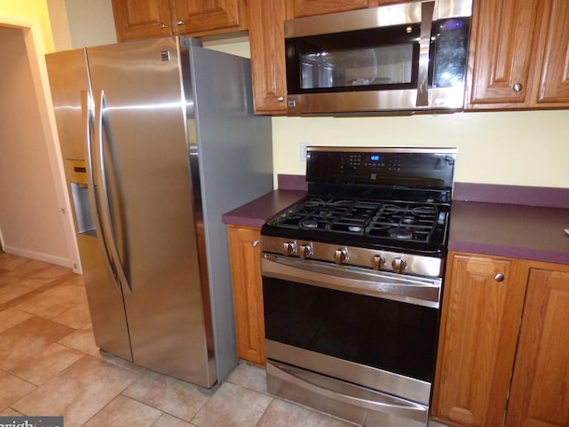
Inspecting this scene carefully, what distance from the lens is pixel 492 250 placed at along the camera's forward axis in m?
1.32

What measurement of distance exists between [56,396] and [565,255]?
2417 mm

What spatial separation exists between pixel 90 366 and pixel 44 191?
2017mm

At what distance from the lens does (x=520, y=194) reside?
179 centimetres

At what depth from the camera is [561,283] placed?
1265mm

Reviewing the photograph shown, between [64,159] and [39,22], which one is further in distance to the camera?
[39,22]

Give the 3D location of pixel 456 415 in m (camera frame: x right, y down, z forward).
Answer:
(0.76, 0.89, 1.57)

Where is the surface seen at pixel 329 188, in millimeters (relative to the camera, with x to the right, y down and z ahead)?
(269, -147, 2138)

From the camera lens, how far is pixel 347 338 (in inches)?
62.9

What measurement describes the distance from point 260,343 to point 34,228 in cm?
304

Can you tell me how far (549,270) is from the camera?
4.16 feet

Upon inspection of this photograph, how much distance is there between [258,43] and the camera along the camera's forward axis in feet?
5.81

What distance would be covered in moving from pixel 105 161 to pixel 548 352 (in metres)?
2.03

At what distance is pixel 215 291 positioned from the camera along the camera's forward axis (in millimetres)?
1807

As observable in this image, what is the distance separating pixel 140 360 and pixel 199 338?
487mm

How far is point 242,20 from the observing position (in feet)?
5.80

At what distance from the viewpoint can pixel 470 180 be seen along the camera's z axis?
1.89 meters

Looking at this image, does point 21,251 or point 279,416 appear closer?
point 279,416

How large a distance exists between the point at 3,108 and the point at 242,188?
2878 millimetres

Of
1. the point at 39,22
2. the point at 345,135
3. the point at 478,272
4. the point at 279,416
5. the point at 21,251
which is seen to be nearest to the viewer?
the point at 478,272

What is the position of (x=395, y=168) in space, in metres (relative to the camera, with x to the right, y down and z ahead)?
(0.61, -0.25, 1.97)

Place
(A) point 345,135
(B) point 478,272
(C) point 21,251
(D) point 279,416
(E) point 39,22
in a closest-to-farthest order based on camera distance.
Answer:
(B) point 478,272, (D) point 279,416, (A) point 345,135, (E) point 39,22, (C) point 21,251

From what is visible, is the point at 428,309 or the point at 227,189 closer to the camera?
the point at 428,309
